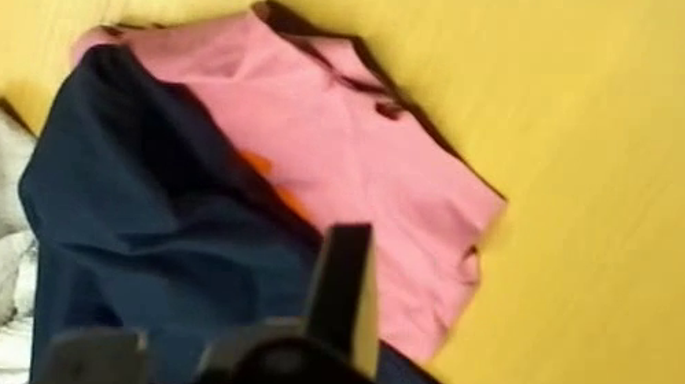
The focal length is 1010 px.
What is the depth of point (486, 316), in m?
0.551
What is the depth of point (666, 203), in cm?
49.4
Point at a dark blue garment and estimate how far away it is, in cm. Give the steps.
Location: (173, 242)
Endpoints: (33, 327), (231, 148)
Size in the image = sqrt((231 - 33)^2 + (327 - 148)^2) = 267 px
Real size: about 14.0 cm
Depth = focal length * real size / size in the image = 1010 * 14.0 / 267 = 53.0 cm
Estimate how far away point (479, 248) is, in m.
0.537
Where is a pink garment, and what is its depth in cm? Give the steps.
Location: (313, 118)
Endpoints: (185, 25), (474, 288)
Size in the image = sqrt((474 - 185)^2 + (288 - 25)^2) = 391 px
Real size: about 20.7 cm
Depth = focal length * real size / size in the image = 1010 * 20.7 / 391 = 53.5 cm
